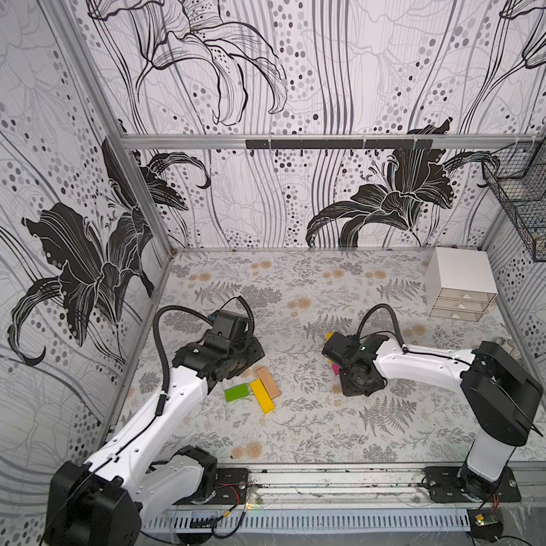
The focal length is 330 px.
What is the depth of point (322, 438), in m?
0.822
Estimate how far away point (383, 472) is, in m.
0.779
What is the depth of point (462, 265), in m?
0.999
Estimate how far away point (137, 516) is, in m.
0.432
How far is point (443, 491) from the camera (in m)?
0.742
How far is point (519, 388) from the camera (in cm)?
49.5
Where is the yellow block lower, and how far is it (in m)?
(266, 405), 0.867 m
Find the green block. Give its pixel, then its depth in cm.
(232, 393), 89.9 cm
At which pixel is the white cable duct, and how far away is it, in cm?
(316, 519), 71.5 cm
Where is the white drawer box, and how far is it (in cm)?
(464, 288), 92.6 cm
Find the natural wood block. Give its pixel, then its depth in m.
(264, 374), 0.917 m
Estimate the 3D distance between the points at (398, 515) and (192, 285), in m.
0.875
